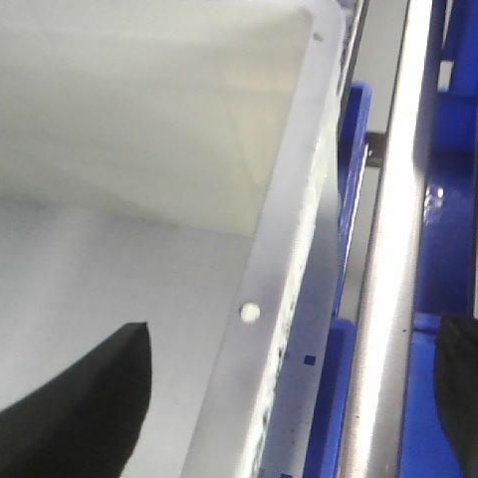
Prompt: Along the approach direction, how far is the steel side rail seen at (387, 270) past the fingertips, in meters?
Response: 0.226

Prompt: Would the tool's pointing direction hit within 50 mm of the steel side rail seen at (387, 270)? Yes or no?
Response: No

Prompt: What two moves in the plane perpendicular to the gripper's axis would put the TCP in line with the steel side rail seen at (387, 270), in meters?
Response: 0.070 to the right and 0.093 down

